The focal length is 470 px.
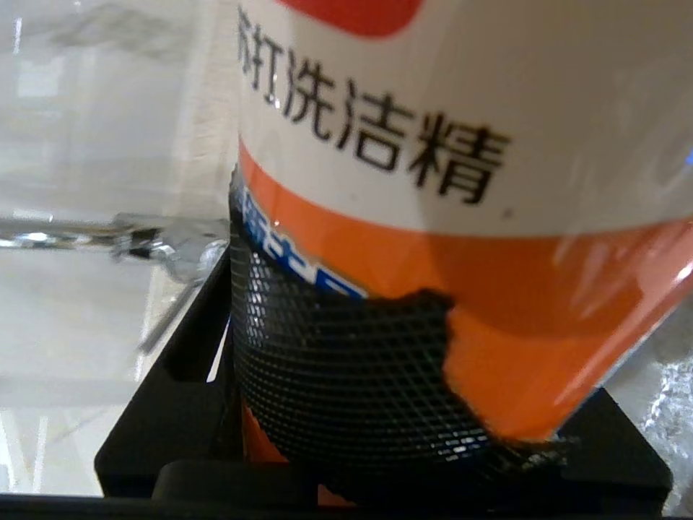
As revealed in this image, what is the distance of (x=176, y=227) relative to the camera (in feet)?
1.296

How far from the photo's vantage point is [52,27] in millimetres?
360

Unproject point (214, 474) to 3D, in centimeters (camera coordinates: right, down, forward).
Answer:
(-1.9, 3.1, 6.6)

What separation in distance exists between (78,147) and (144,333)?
211 millimetres

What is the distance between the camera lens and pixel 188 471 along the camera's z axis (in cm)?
6.5

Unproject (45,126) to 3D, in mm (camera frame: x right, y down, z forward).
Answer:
(-254, -113, 379)

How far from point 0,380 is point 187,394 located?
18.18 inches

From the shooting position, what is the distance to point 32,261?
0.399m

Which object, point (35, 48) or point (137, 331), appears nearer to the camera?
point (35, 48)

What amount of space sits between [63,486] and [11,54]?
0.453 m

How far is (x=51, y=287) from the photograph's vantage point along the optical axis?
0.418m

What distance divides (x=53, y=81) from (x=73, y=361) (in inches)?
10.65

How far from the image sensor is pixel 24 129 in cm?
37.2

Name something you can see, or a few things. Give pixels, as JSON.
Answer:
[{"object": "white-and-orange plastic dish-soap bottle", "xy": [484, 239]}]

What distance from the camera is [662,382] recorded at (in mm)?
442

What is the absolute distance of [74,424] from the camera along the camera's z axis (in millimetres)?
490
